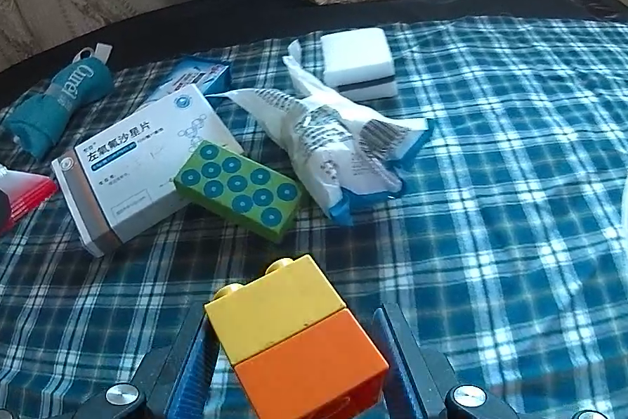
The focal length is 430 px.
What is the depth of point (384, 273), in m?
0.19
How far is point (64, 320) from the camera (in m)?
0.20
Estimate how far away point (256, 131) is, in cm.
28.0
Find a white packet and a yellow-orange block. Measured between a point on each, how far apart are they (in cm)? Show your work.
White packet: pixel (345, 150), depth ≈ 19.0 cm
Yellow-orange block: pixel (290, 299), depth ≈ 10.6 cm
Difference in the image plane ≈ 5.2 cm
Depth difference = 19.0 − 10.6 = 8.4 cm
Total distance = √(difference in the image plane² + depth difference²) = √(5.2² + 8.4²) = 9.9 cm
